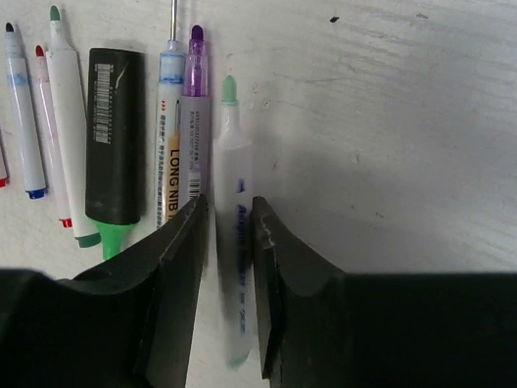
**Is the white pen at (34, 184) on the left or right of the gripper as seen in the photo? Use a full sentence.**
To center on the white pen at (34, 184), the arm must translate left.

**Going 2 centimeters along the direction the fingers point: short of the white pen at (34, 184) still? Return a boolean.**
true

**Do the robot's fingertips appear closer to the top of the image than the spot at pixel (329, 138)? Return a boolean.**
False.

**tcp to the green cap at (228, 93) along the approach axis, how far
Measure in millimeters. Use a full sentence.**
Projected onto the approach axis, the distance from the fingertips to the green cap at (228, 93) comes to 28 millimeters.

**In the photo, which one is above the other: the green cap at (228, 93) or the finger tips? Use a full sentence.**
In the photo, the green cap at (228, 93) is above the finger tips.

